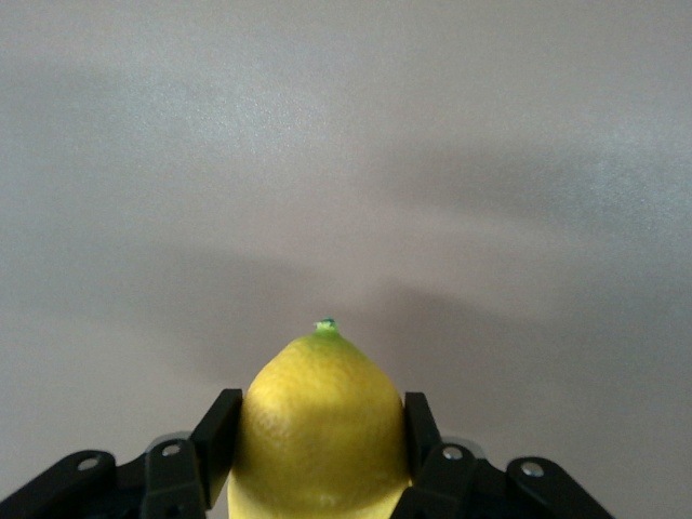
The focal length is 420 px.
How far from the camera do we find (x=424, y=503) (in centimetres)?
8.7

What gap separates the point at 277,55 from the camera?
0.706 feet

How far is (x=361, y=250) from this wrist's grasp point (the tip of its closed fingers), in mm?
102

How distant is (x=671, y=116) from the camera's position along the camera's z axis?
203 mm

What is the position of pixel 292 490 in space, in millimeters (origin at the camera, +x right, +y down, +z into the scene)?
(-16, 65, 119)

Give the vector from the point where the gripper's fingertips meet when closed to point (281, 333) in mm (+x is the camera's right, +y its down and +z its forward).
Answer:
(-31, -20, 91)

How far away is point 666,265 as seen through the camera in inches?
8.72

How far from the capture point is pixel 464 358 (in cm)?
24.7

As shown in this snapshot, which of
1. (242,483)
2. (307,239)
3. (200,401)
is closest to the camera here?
(242,483)

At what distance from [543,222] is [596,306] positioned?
58 millimetres

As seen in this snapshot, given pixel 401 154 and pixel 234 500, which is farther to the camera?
pixel 401 154

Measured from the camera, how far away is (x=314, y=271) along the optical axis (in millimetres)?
243

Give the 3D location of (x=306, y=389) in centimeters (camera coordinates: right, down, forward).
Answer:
(-1.3, 3.9, 13.0)

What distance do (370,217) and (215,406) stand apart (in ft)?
0.43

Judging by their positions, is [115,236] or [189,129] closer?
[189,129]

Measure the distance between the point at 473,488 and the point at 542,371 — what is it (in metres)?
0.16

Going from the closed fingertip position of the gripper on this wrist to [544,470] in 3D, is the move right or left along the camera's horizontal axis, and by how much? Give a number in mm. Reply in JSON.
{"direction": "right", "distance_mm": 59}

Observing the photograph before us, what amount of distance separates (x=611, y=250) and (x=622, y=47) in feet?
0.33

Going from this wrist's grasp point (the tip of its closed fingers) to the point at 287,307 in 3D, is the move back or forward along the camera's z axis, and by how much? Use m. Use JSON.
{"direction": "forward", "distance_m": 0.086}

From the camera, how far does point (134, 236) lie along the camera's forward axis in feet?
0.82

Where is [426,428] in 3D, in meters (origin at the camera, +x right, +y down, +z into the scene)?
(0.024, 0.051, 0.129)

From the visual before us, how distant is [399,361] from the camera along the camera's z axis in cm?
25.2

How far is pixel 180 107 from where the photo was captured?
227mm

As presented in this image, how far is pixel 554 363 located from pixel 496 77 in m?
0.16

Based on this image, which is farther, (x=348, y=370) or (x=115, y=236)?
(x=115, y=236)

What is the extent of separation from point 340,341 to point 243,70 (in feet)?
0.51

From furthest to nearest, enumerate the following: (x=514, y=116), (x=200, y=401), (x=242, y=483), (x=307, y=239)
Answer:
(x=200, y=401), (x=307, y=239), (x=514, y=116), (x=242, y=483)
